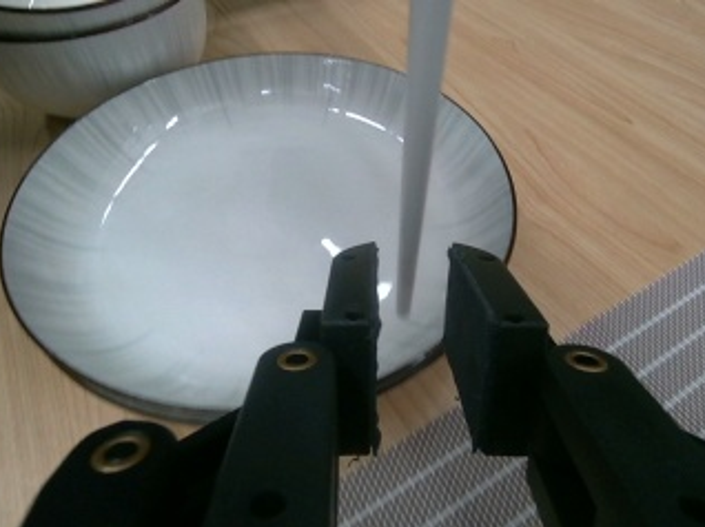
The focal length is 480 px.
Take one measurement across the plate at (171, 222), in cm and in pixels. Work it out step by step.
True size ≈ 17.1 cm
Edge pixels: (6, 281), (510, 182)
Size in the image = √((510 − 6)² + (281 − 182)²) = 514 px
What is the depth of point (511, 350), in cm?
7.3
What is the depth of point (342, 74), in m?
0.230
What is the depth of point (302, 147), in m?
0.229
